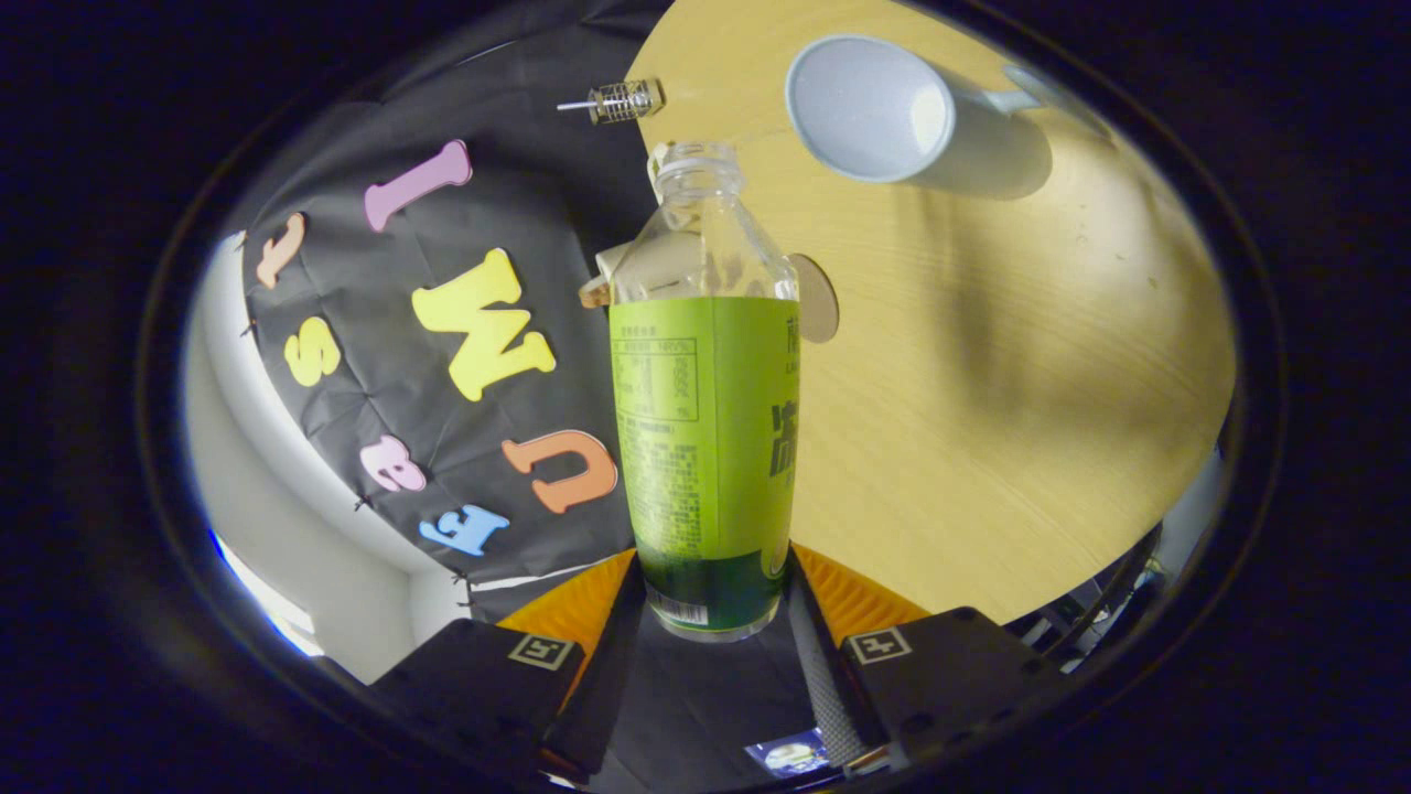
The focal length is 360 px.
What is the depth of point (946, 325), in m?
0.203
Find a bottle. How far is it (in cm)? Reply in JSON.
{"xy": [702, 282], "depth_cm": 8.4}
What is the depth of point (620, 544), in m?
1.171
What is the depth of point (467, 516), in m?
0.953
